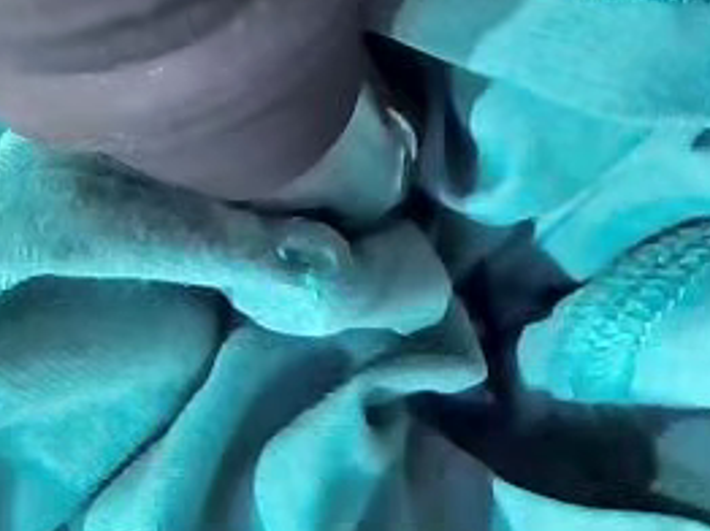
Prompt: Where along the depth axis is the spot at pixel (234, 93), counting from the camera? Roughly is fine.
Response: Approx. 6 cm

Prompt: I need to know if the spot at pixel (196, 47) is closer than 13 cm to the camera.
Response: Yes

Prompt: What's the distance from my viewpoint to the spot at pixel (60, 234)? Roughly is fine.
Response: Approx. 7 cm

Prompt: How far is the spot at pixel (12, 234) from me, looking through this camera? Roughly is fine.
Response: Approx. 7 cm

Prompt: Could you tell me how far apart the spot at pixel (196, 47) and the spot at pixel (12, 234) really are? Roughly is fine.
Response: Approx. 3 cm

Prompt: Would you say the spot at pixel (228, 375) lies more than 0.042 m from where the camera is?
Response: Yes

